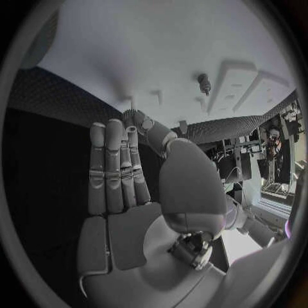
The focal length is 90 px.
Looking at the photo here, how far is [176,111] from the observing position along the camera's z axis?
162 millimetres

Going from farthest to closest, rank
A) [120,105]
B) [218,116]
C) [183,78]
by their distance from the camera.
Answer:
[218,116], [120,105], [183,78]

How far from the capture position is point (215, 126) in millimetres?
249

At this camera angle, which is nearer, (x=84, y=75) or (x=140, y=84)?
(x=84, y=75)

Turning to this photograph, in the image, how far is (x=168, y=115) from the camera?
0.177 metres

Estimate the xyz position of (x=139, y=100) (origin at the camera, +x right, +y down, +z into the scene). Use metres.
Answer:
(-0.018, -0.066, 0.123)

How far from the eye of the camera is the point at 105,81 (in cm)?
8.0

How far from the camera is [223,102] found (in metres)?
0.114

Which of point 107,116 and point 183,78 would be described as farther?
point 107,116

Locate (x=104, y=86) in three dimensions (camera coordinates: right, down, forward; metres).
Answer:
(-0.058, -0.067, 0.087)

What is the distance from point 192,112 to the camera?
167 millimetres

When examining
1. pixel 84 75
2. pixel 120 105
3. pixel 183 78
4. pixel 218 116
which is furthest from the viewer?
pixel 218 116

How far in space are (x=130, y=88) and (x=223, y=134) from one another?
1.575 ft

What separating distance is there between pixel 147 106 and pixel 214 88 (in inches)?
4.43

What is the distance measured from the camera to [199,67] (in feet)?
0.224

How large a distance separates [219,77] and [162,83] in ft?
0.247

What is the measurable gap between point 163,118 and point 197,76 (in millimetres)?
115

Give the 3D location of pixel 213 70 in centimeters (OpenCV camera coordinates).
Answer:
(7.3, -7.8, 6.8)

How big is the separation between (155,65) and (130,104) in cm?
7.3

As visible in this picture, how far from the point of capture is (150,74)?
0.083 m

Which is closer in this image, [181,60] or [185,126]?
[181,60]

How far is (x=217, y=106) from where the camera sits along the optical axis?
126 millimetres
